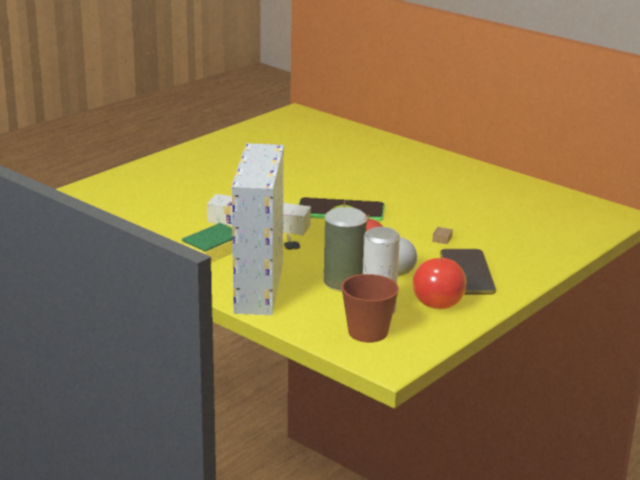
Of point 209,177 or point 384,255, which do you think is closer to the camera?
point 384,255

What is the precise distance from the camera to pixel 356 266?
6.241 ft

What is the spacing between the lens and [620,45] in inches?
178.49

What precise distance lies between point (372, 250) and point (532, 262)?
364 mm

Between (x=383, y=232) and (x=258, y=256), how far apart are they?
191mm

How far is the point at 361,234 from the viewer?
1.884 m

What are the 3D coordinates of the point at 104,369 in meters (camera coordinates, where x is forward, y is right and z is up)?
(1.433, -0.256, -0.154)

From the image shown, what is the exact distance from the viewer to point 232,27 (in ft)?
19.039

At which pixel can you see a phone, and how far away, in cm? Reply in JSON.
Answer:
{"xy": [473, 270], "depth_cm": 198.0}

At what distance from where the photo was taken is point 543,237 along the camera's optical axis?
211.8 cm

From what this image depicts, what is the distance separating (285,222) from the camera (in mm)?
2104

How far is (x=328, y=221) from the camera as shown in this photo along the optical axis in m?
1.879

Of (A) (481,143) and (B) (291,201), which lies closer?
(B) (291,201)

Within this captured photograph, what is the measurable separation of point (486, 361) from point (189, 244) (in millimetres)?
866

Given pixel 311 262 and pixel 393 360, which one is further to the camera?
pixel 311 262

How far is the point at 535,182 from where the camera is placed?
2.341 metres

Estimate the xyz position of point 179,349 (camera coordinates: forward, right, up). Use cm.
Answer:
(132.0, -15.4, -12.0)

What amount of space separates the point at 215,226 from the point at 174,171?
0.333 m

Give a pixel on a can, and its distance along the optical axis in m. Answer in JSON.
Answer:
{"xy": [343, 245], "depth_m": 1.880}
